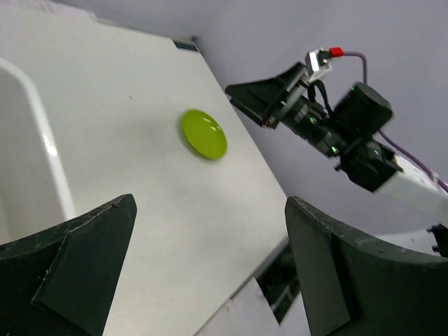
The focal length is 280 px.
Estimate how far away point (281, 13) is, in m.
0.82
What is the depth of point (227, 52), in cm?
95.3
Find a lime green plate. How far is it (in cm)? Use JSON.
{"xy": [204, 134], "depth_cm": 73.7}
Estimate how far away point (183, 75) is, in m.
0.81
